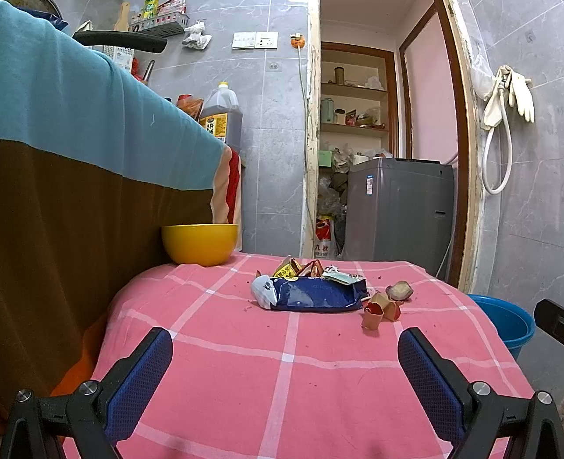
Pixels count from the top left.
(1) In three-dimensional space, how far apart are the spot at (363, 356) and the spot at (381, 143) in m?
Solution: 2.279 metres.
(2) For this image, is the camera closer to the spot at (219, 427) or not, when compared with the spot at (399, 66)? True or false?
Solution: True.
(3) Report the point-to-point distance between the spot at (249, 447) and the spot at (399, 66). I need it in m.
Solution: 2.569 metres.
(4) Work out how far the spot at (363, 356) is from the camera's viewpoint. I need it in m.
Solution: 0.195 metres.
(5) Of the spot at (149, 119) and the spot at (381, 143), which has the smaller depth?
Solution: The spot at (149, 119).
